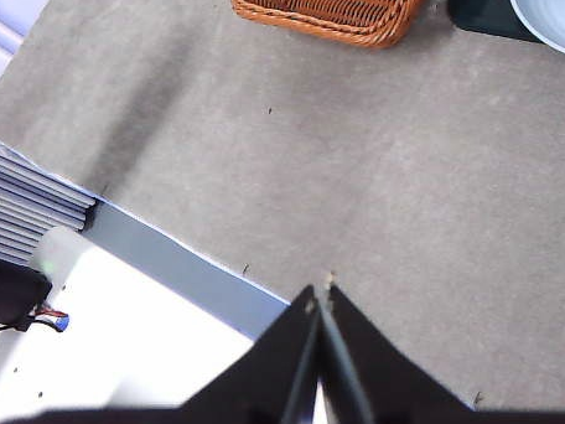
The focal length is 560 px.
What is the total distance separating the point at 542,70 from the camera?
16.17 inches

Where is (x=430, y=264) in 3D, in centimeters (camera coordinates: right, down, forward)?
(10.9, 3.9, 40.7)

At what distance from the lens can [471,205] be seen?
15.93 inches

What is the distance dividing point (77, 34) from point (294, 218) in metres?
0.45

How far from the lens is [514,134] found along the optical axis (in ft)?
1.33

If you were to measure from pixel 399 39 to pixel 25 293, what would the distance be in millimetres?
446

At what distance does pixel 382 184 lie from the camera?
44.8 centimetres

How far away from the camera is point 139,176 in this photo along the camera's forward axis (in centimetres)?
59.7

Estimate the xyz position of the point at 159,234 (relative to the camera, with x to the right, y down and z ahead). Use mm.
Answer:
(-125, 23, 580)

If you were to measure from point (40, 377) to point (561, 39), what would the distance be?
0.57 metres

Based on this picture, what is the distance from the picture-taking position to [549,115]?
0.40 meters

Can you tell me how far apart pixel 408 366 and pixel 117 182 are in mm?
558

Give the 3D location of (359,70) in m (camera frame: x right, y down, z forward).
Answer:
(0.070, -0.128, 0.497)

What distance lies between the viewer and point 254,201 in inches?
20.03

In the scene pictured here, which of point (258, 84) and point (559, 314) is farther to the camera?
point (258, 84)

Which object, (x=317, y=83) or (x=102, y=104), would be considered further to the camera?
(x=102, y=104)

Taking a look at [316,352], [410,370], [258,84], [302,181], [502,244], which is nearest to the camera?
[410,370]

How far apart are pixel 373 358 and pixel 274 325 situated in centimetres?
2.2

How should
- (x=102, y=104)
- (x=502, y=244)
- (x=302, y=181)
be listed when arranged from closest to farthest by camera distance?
1. (x=502, y=244)
2. (x=302, y=181)
3. (x=102, y=104)

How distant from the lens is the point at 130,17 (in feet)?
2.30

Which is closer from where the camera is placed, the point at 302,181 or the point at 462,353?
the point at 462,353

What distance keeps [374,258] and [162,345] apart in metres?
0.23

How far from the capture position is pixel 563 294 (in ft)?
1.17
